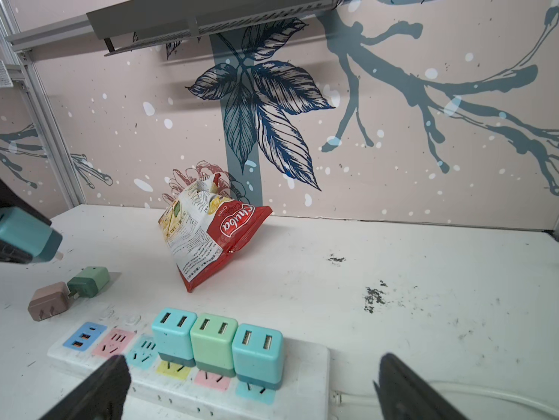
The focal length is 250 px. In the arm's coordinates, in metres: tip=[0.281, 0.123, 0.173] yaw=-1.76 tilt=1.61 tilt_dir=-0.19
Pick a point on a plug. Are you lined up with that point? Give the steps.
Plug: pixel (173, 323)
Where the gripper would land if lowered straight down: below the picture
Error right in the picture ≈ -0.080 m
Error up in the picture ≈ 0.115 m
Picture right, in the arm's axes = (cos(yaw), sin(yaw)) = (cos(-1.76), sin(-1.76)) = (-0.188, -0.982)
Picture up, in the arm's axes = (-sin(yaw), cos(yaw)) = (0.982, -0.188)
Move = error right × picture right + error up × picture up = -0.080 × (-0.188, -0.982) + 0.115 × (0.982, -0.188) = (0.128, 0.057) m
Goal = tip + move = (0.281, 0.123) + (0.128, 0.057) = (0.409, 0.180) m
Length of the move = √(0.128² + 0.057²) = 0.140 m
Lined up (within 0.02 m)? 0.140 ≥ 0.02, so no
